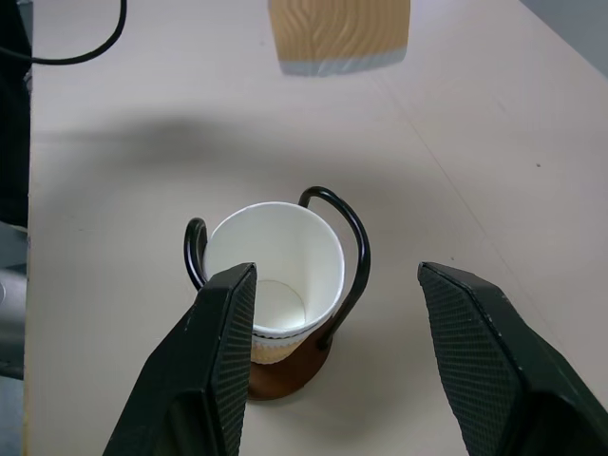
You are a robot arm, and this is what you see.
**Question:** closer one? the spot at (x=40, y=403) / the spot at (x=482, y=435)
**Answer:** The closer one is the spot at (x=482, y=435).

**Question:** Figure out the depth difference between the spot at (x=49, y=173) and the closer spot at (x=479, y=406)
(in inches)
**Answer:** 10.6 inches farther.

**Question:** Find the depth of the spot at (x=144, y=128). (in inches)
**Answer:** Approximately 15.0 inches.

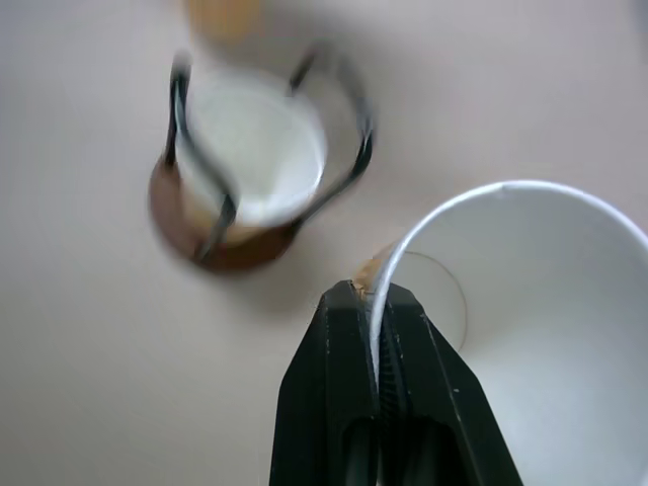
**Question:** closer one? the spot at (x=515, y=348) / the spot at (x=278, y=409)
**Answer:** The closer one is the spot at (x=278, y=409).

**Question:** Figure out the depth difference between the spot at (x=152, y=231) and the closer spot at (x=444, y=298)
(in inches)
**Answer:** 4.8 inches farther.

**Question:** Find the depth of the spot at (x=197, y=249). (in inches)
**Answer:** Approximately 10.5 inches.

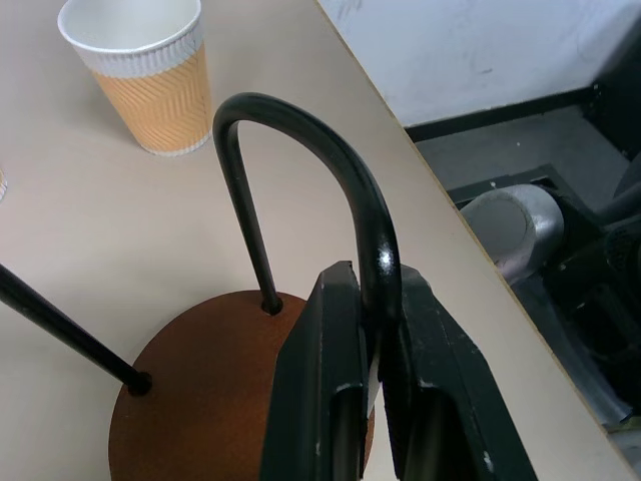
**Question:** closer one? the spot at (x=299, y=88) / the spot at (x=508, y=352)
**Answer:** The closer one is the spot at (x=508, y=352).

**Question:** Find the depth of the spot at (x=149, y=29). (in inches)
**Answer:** Approximately 9.3 inches.

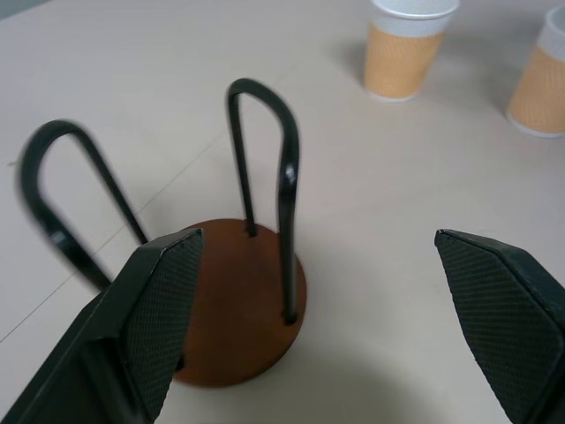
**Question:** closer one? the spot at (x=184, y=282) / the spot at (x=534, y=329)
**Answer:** The closer one is the spot at (x=534, y=329).

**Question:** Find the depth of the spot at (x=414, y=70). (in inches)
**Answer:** Approximately 12.1 inches.

